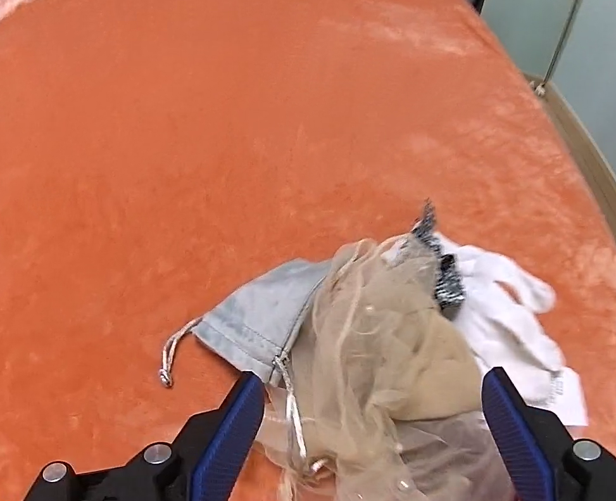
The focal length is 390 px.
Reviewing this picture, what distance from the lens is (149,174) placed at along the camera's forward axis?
33.2 cm

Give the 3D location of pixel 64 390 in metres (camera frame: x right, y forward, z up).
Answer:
(-0.163, 0.207, -0.086)

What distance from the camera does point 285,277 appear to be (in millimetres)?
239

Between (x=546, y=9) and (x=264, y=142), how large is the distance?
1.99 meters

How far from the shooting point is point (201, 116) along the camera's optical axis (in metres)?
0.39

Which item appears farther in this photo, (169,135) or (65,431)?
(169,135)

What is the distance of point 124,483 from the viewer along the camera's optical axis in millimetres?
63

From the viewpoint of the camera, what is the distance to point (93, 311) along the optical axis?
0.24 m

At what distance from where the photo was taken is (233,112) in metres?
0.40

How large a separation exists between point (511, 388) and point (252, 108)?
38.9cm

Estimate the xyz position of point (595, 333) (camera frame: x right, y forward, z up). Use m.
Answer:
(0.238, 0.255, -0.068)

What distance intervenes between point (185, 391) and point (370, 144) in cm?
28.5

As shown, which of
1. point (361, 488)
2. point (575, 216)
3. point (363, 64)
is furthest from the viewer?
point (363, 64)

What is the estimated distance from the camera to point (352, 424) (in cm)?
16.2

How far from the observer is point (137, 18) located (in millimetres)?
608

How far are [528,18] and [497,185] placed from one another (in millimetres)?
1852

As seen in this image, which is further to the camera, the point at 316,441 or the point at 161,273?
the point at 161,273

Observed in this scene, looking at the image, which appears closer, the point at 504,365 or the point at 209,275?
the point at 504,365

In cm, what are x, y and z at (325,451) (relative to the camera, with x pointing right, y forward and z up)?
(0.6, 16.0, -9.1)

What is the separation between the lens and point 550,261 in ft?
0.99

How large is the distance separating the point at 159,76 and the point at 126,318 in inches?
13.74

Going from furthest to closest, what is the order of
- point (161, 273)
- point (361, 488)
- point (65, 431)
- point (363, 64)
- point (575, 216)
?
point (363, 64) → point (575, 216) → point (161, 273) → point (65, 431) → point (361, 488)

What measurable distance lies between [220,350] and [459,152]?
316 millimetres
